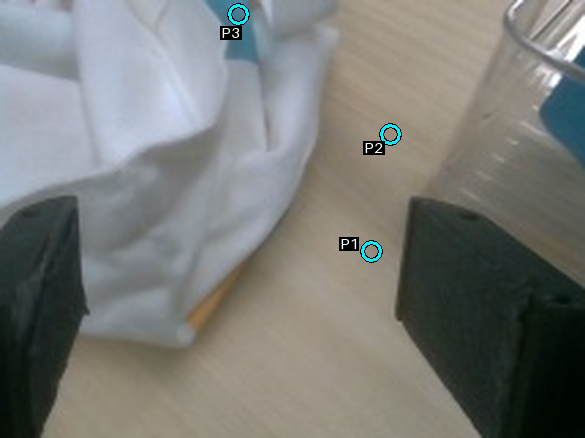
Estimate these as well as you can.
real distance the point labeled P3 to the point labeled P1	98 mm
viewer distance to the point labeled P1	211 mm
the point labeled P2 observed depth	236 mm
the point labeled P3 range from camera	216 mm
